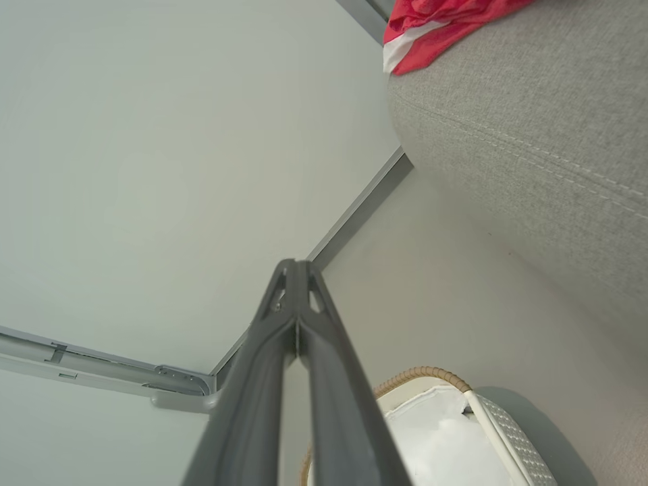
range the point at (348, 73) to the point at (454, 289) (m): 0.435
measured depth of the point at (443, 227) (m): 0.699
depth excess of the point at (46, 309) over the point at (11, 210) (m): 0.126
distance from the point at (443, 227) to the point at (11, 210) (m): 0.862
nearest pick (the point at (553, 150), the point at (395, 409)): point at (553, 150)
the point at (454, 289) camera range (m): 0.611
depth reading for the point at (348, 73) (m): 0.629
